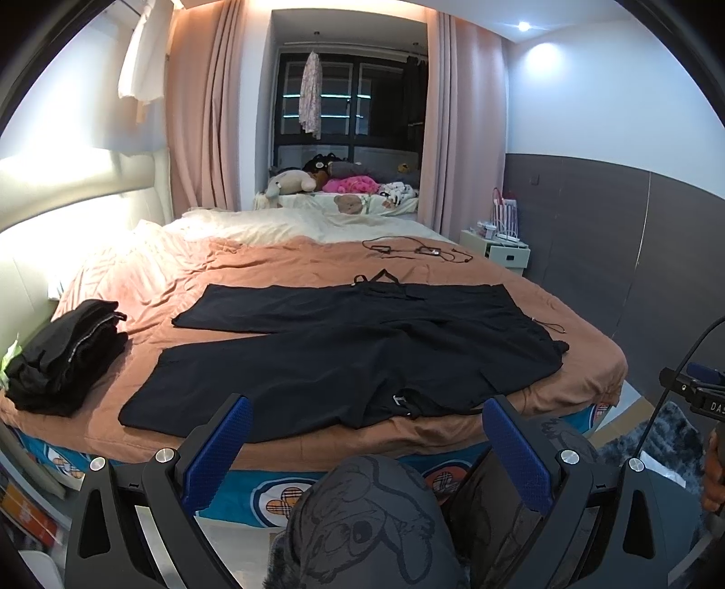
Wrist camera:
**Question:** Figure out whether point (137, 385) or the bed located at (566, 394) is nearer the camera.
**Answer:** point (137, 385)

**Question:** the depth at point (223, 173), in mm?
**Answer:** 1484

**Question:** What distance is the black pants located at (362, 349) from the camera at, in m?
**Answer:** 0.499

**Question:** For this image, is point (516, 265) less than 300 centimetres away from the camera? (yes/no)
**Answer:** yes

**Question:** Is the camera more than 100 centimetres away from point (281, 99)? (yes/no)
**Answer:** yes

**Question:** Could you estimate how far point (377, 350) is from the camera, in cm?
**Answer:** 48.1

